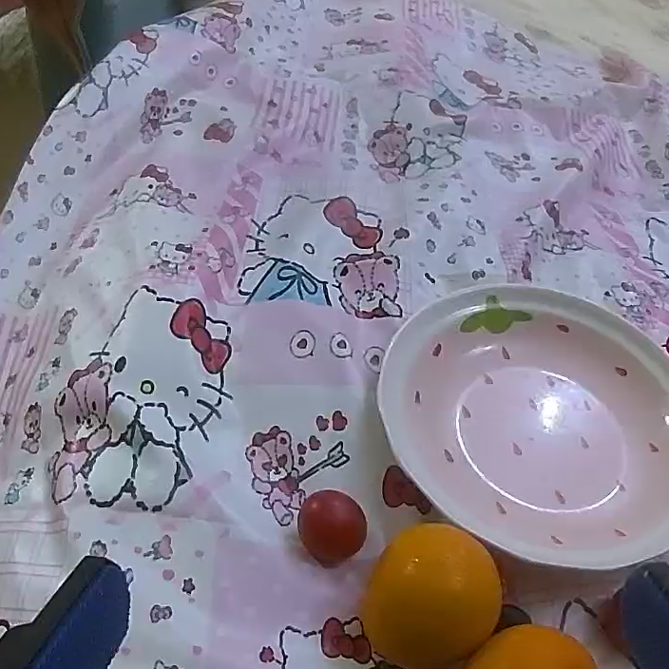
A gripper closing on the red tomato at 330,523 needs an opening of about 1.2in.
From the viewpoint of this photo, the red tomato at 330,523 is 10.1in away.
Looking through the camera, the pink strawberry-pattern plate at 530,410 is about 13.4in away.
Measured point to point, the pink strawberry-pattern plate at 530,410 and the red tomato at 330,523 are 5.9in apart.
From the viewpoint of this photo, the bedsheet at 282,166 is 18.1in away.
